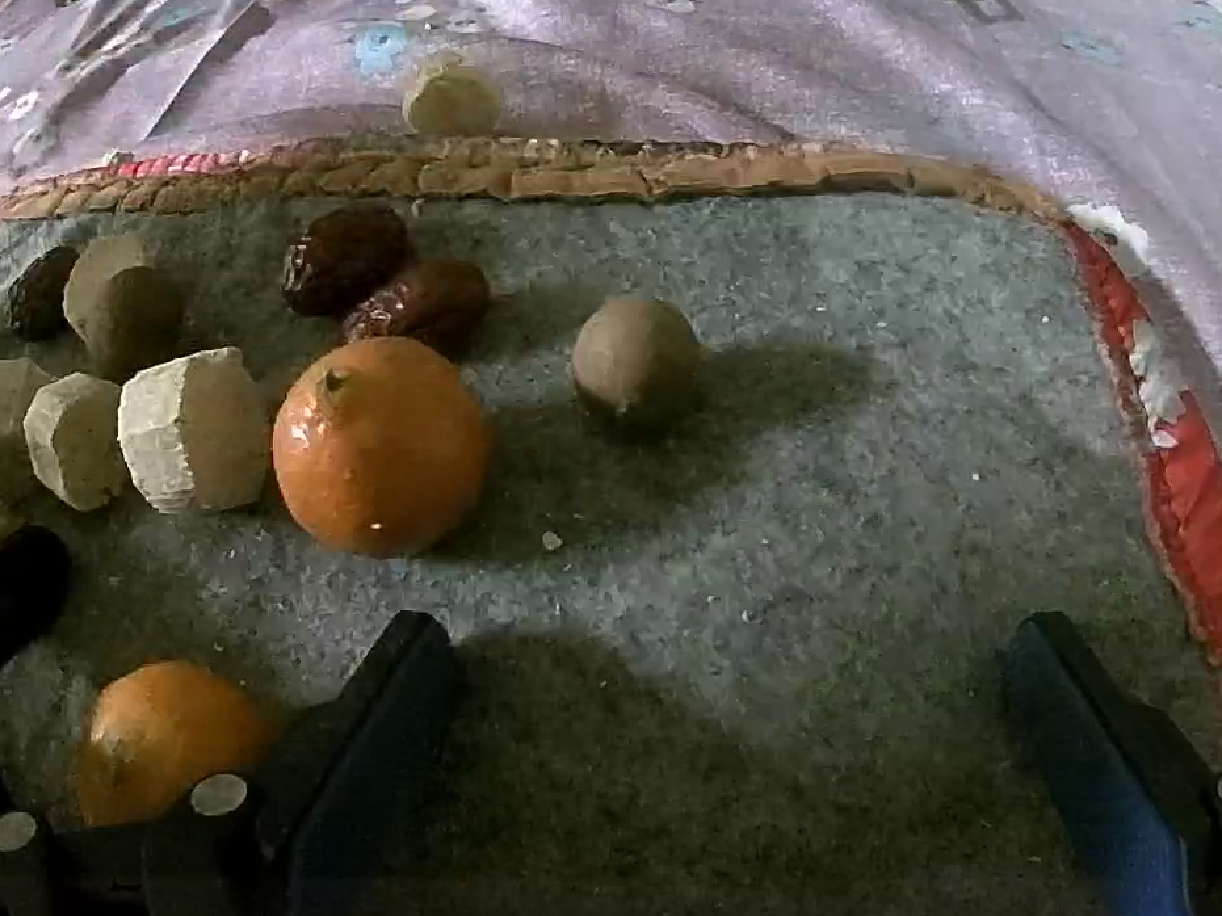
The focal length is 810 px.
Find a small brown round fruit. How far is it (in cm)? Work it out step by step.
Location: (633, 354)
Endpoints: (627, 428), (643, 300)
Size in the image = √((643 - 627)² + (428 - 300)²) = 129 px
True size ≈ 2.1 cm
Distance from the camera = focal length × true size / size in the image = 810 × 2.1 / 129 = 13.2 cm
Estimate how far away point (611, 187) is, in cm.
17.3
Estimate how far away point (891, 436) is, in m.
0.138
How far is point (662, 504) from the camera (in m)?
0.132
